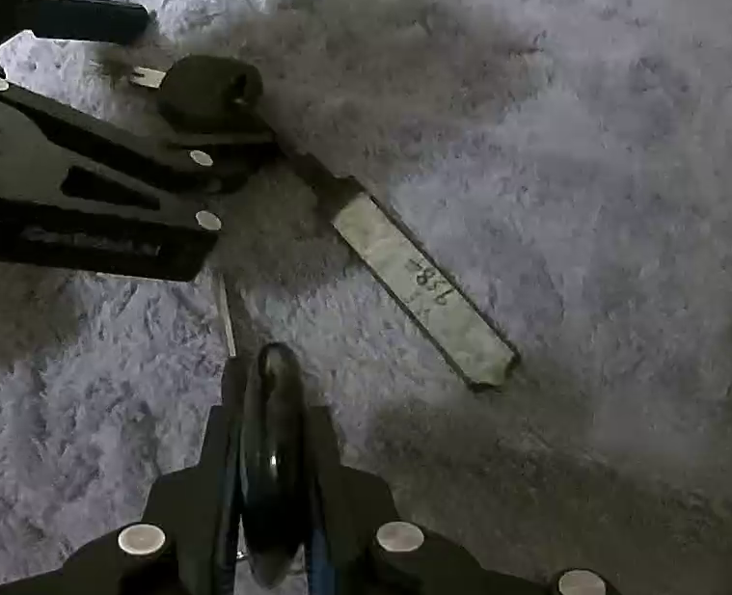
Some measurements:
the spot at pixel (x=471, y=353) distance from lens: 0.163 m
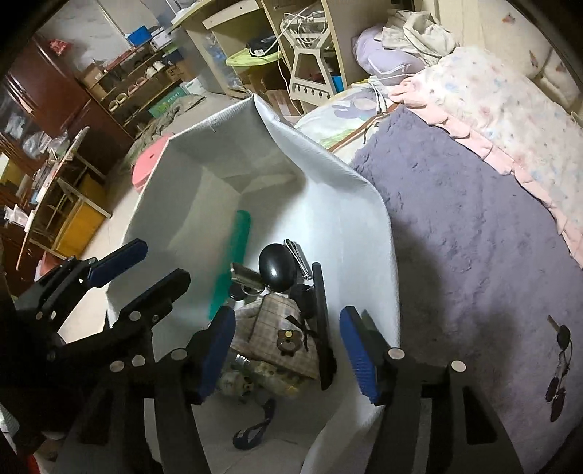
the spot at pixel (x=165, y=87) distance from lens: 1.343 m
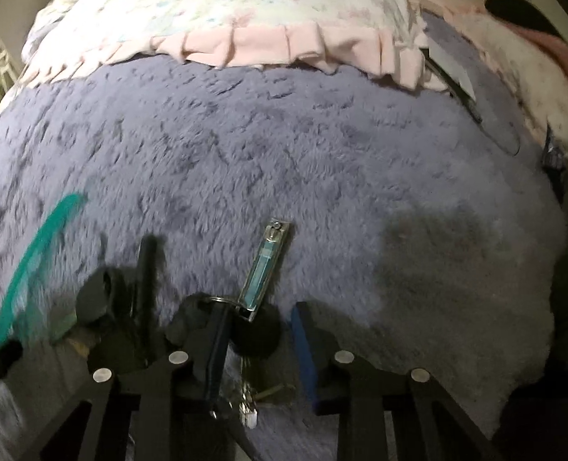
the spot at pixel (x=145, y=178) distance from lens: 0.142 m
